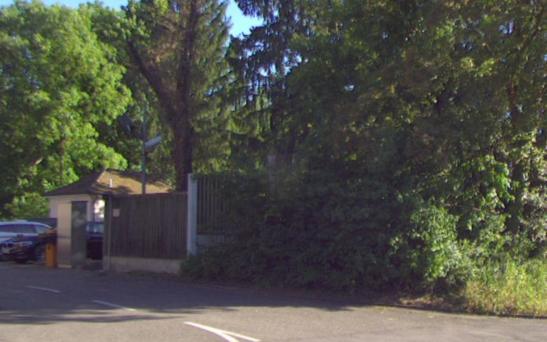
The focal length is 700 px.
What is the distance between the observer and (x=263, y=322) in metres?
11.2

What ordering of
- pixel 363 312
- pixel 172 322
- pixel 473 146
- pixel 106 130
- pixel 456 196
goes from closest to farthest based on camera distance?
pixel 172 322, pixel 363 312, pixel 456 196, pixel 473 146, pixel 106 130

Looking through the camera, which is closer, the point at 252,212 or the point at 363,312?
the point at 363,312

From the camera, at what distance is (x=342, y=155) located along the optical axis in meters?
16.0

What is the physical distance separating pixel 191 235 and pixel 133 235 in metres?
2.48

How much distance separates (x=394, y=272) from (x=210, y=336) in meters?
5.28

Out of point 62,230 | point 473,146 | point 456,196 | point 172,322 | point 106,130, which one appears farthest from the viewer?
point 106,130

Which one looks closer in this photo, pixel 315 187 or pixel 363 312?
pixel 363 312

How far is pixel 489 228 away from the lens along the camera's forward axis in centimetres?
1510

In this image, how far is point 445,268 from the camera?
14301mm

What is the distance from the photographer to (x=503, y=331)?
1146 centimetres

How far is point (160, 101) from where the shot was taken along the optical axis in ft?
66.9

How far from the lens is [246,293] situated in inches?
575

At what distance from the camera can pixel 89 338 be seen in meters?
9.66

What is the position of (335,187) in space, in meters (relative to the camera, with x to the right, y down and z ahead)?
(1.28, 0.33, 14.17)

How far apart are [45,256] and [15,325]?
11.8m

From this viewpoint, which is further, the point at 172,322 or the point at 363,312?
the point at 363,312

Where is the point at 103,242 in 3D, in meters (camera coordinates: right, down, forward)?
(-4.85, 1.99, 20.40)

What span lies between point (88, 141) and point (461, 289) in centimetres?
4395

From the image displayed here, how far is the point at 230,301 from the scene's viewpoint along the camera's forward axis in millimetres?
13498

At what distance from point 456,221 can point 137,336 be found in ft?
26.2

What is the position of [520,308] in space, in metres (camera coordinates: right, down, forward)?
(5.05, 2.68, 13.65)

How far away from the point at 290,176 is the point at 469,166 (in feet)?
13.3
